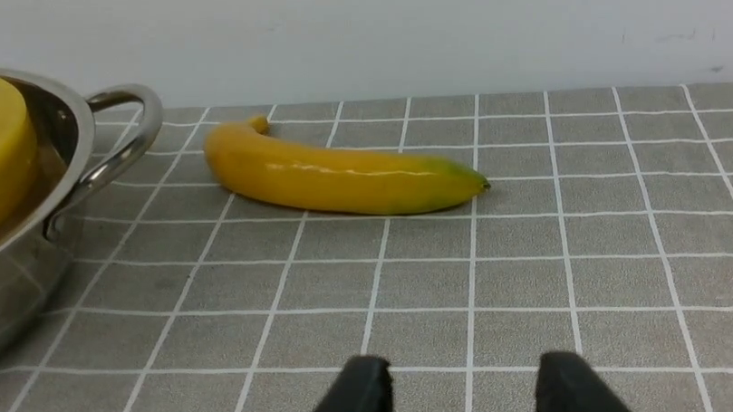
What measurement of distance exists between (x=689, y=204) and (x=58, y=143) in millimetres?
334

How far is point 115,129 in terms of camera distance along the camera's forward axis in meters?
0.607

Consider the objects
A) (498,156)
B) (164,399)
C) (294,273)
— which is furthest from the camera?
(498,156)

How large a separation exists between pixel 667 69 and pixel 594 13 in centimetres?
6.9

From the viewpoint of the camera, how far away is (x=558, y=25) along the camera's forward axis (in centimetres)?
55.2

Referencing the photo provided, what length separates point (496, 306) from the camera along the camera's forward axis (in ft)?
1.253

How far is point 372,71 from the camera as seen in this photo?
23.19 inches

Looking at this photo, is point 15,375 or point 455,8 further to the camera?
point 455,8

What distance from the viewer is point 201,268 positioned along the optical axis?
17.13 inches

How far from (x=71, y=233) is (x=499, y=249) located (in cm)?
20.5

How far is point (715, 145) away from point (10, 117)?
1.279 ft

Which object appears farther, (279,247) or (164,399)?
(279,247)

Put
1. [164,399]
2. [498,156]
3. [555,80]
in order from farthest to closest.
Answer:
[555,80], [498,156], [164,399]

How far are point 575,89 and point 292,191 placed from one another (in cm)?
23.6

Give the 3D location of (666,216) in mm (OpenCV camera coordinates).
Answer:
(161, 6, 431)

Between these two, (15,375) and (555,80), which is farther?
(555,80)

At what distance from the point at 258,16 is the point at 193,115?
8.8 centimetres

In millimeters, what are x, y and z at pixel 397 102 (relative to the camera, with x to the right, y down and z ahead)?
(22, -75, 592)

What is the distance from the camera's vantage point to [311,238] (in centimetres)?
45.0

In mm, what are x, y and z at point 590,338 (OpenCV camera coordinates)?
(98, 58, 356)

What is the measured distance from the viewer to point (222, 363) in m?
0.368

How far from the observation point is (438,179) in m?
0.455

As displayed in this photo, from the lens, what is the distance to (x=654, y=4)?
53.5 cm
